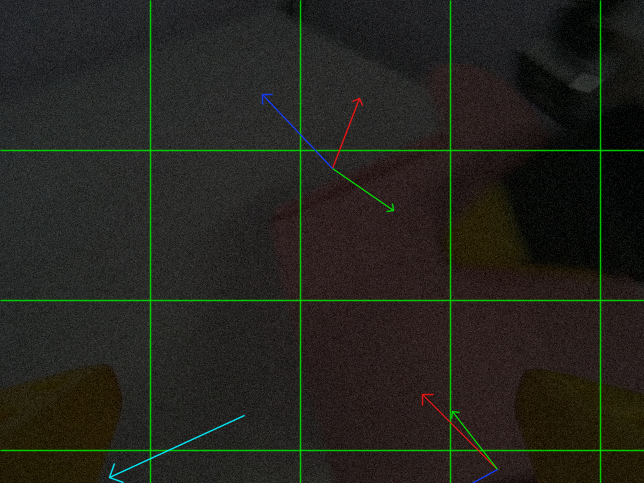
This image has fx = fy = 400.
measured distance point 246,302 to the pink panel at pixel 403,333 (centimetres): 16.1
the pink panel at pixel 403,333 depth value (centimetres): 18.7
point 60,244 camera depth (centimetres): 31.8
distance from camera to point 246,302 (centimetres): 31.5
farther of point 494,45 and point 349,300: point 494,45
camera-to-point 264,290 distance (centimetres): 32.4
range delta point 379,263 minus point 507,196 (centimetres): 3.7
